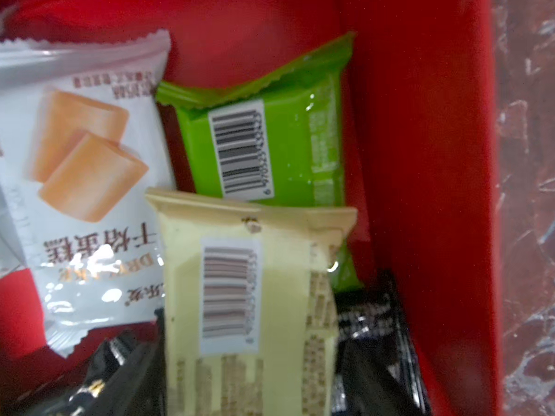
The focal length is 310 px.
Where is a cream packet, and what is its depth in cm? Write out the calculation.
Position in the image: (246, 253)
Endpoints: (166, 326), (337, 342)
Size in the image = sqrt((337 - 166)**2 + (342 - 326)**2) = 172 px
True size ~ 4.3 cm
Depth = focal length * true size / size in the image = 310 * 4.3 / 172 = 7.8 cm
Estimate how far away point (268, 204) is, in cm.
9.3
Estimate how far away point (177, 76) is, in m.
0.096
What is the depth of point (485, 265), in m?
0.054
